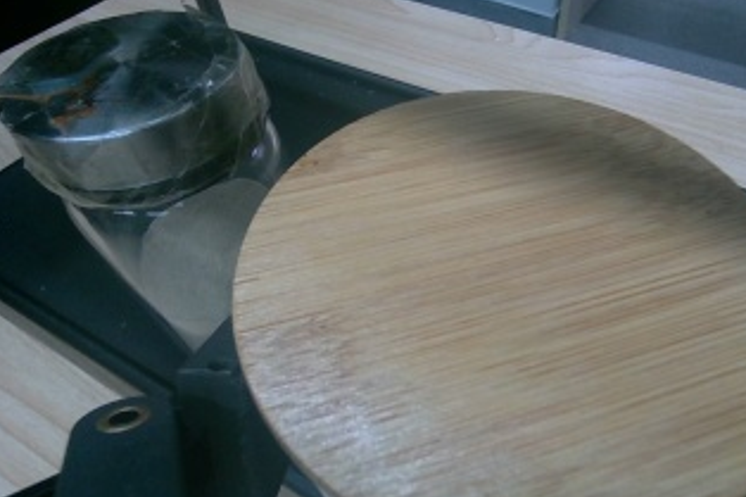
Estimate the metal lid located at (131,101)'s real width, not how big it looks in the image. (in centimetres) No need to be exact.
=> About 5 centimetres across.
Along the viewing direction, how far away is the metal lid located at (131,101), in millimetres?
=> Somewhere near 110 millimetres.
